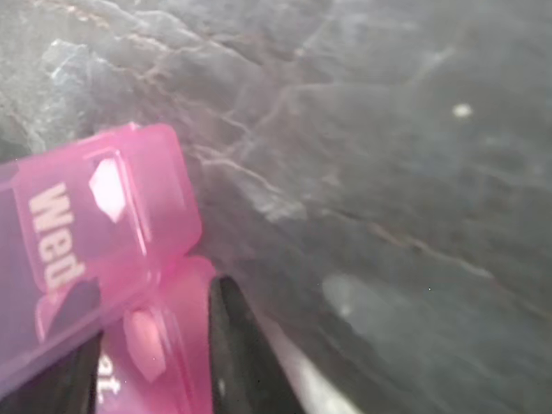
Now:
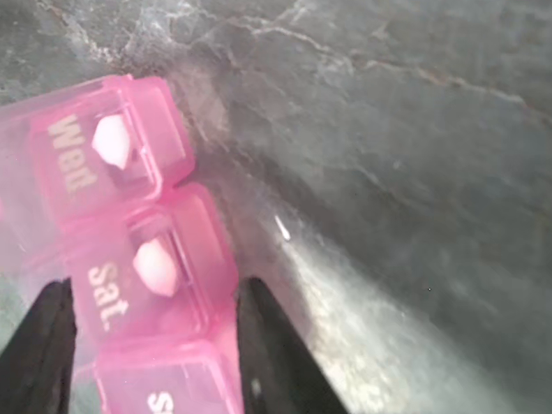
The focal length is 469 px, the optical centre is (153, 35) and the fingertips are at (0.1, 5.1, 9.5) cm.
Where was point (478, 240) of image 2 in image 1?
out of view
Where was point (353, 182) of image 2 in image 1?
[312, 344]
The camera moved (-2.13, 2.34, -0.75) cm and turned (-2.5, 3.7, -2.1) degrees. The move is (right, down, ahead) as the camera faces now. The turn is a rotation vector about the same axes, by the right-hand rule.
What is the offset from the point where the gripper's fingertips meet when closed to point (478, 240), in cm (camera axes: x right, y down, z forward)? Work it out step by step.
In image 1: out of view, so can't triangulate
Depth ≈ 9.3 cm
Right of the camera ≈ 6.5 cm
Down from the camera ≈ 3.8 cm
Offset = (right, down, depth) − fingertips = (6.5, 3.8, 9.3) − (0.1, 5.1, 9.5) = (6.4, -1.3, -0.2) cm
Between the fingers? no
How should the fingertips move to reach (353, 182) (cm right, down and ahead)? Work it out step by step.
In image 1: (312, 344)
Lens distortion: small
With the camera's turn undone = (312, 344) rotated by (2.5, -3.7, 2.1) degrees = (265, 315)
Disparity in y = 315 − 182 = 133 px
Pixels from centre = 315 − 35 = 280 px
Depth = (focal length × move down − pixels from centre × move ahead) ÷ disparity = (469 × 2.34 − 280 × (-0.75)) ÷ 133 = (1097.46 − (-210)) ÷ 133 = 1307.46 ÷ 133 = 9.8 cm
Right of the camera ≈ 4.2 cm
Down from the camera ≈ 2.9 cm
Offset = (right, down, depth) − fingertips = (4.2, 2.9, 9.8) − (0.1, 5.1, 9.5) = (4.1, -2.2, 0.3) cm
Between the fingers? no
